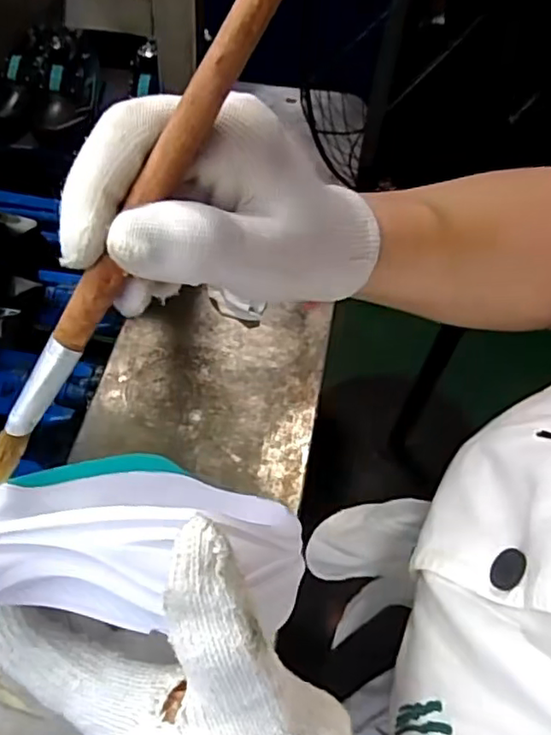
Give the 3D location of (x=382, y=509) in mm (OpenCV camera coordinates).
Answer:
(75, 111, 491)

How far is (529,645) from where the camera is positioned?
0.230m

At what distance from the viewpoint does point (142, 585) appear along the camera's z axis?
7.30 inches

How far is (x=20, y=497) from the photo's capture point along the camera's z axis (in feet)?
0.746

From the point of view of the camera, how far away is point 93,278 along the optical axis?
0.605ft

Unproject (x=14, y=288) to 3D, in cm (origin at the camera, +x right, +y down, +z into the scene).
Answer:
(-32.7, -9.6, 71.7)

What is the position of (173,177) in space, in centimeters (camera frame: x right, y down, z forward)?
(-3.1, -5.4, 17.6)

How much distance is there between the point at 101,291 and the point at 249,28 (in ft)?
0.273

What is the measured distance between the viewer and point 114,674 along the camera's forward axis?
19.8 cm

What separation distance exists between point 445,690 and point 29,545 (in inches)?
6.88

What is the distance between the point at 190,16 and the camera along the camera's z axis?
56.6 centimetres

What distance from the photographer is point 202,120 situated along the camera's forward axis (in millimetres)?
171

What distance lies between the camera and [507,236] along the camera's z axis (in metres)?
0.318

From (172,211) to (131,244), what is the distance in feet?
0.054

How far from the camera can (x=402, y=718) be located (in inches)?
10.62
